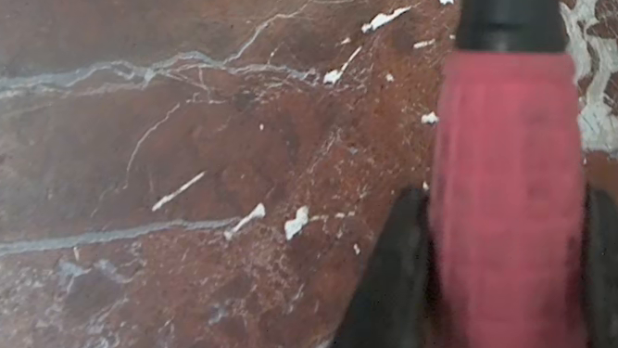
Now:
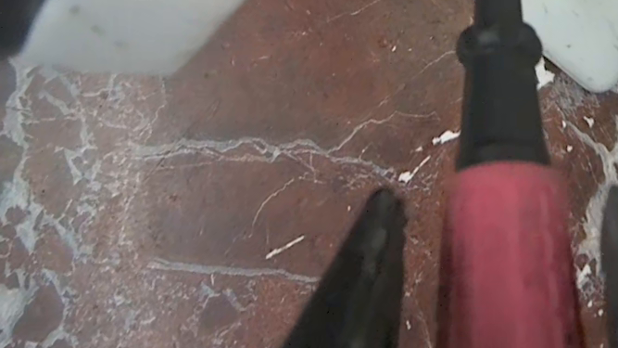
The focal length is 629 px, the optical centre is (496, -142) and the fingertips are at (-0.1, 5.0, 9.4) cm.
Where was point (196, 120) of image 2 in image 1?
[20, 50]
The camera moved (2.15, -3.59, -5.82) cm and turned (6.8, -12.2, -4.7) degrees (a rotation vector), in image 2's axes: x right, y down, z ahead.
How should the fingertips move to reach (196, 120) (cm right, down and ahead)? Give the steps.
Match in image 1: (20, 50)
Lens distortion: small, but non-square pixels can throw off triangulation
Depth ≈ 25.8 cm
Right of the camera ≈ -12.3 cm
Down from the camera ≈ 10.0 cm
Offset = (right, down, depth) − fingertips = (-12.3, 10.0, 25.8) − (-0.1, 5.0, 9.4) = (-12.2, 5.0, 16.4) cm
If I closed now, would that point be between the fingertips? no
